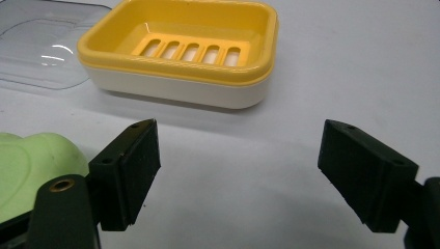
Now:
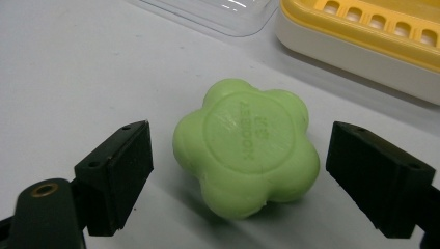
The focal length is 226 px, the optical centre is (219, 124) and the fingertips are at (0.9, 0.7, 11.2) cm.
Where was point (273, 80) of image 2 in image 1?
[90, 121]
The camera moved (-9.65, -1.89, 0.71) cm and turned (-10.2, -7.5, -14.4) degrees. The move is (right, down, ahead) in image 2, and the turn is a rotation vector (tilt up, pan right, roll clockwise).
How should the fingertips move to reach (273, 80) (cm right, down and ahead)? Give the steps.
Same point in image 1: (90, 121)
Lens distortion: small
With the camera's turn undone = (90, 121) rotated by (10.2, 7.5, 14.4) degrees = (133, 54)
Shift in x = 133 - 273 = -140 px
Pixels from centre = 133 - 219 = -86 px
Depth = (focal length · move right - pixels from centre · move ahead) / shift = (226 · (-9.65) - (-86) · 0.71) / (-140) = (-2180.9 - (-61.06)) / (-140) = -2119.84 / (-140) = 15.1 cm
Right of the camera = (x - centre x) · depth / focal length = (273 - 219) · 15.1 / 226 = 3.6 cm
Down from the camera = (y - centre y) · depth / focal length = (80 - 124) · 15.1 / 226 = -2.9 cm
Offset = (right, down, depth) - fingertips = (3.6, -2.9, 15.1) - (0.9, 0.7, 11.2) = (2.7, -3.6, 3.9) cm
Between the fingers? no
